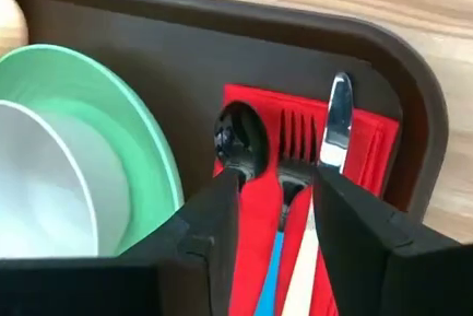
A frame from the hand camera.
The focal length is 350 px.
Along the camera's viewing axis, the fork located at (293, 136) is 237 mm out.
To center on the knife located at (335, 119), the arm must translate right.
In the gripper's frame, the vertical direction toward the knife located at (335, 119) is down.
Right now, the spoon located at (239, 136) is 126 mm from the gripper tips.
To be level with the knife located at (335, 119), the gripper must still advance 112 mm.
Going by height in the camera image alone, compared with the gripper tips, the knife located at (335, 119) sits higher.
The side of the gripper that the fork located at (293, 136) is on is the right.
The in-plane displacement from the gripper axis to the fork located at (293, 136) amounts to 25 mm to the right and 38 mm down.
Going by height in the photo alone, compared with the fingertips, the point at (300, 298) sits lower.
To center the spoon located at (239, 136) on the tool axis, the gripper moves 11 mm to the left and 36 mm down.
